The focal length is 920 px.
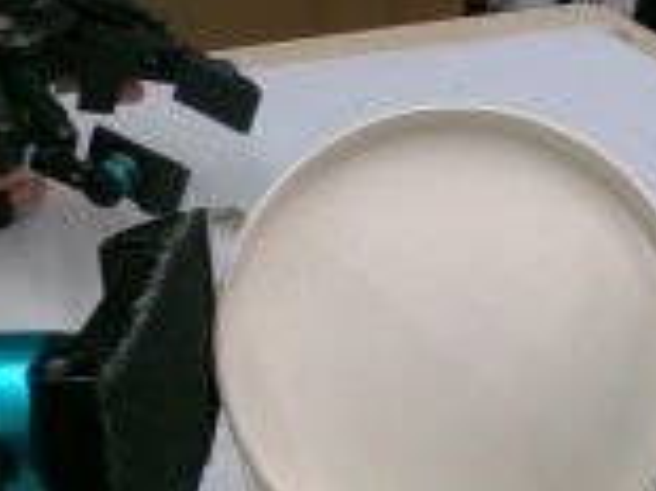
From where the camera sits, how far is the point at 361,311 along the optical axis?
0.104 m

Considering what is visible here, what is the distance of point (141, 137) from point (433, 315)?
454 millimetres

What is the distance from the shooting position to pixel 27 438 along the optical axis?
80 millimetres

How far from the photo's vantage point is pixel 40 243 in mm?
445

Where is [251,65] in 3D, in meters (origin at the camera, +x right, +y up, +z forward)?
(-0.051, 0.123, 0.653)

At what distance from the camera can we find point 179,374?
9.5 centimetres

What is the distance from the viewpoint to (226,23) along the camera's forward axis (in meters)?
2.139

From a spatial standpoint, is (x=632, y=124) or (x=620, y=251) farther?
(x=632, y=124)

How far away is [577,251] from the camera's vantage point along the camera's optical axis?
0.348 ft

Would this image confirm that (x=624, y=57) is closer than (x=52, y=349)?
No

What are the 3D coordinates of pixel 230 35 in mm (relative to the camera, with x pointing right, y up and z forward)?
(-216, 471, 2158)

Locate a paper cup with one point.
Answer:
(459, 374)

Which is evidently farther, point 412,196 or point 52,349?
point 412,196

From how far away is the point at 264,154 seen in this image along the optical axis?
521mm

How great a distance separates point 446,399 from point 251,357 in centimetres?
2.2

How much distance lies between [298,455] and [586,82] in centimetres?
55.2

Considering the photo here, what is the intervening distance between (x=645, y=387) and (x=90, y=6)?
375mm

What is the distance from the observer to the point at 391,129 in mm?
110
